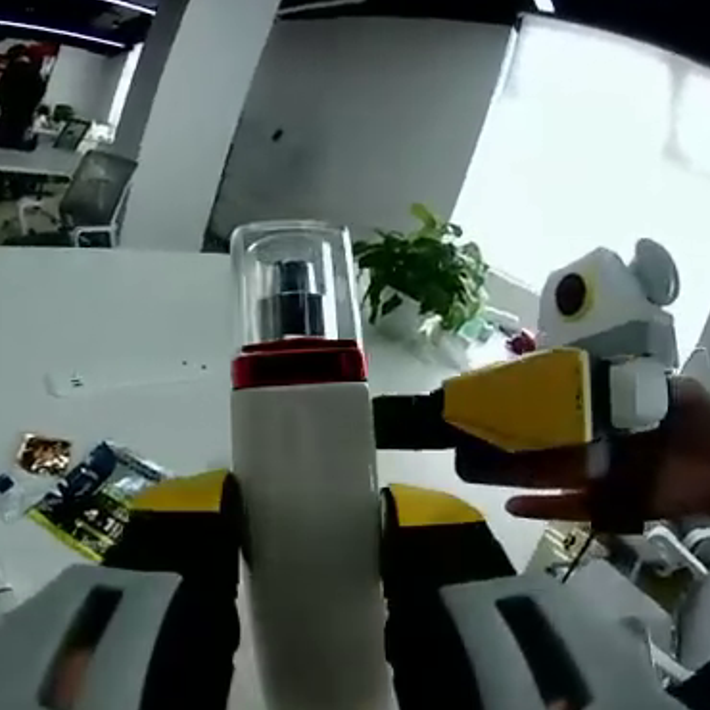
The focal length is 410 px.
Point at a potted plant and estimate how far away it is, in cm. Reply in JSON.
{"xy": [425, 269], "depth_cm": 99.5}
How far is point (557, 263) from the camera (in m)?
2.095
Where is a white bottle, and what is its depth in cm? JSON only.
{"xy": [300, 400], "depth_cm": 9.5}
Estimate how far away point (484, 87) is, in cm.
226.8
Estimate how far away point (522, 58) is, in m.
2.088
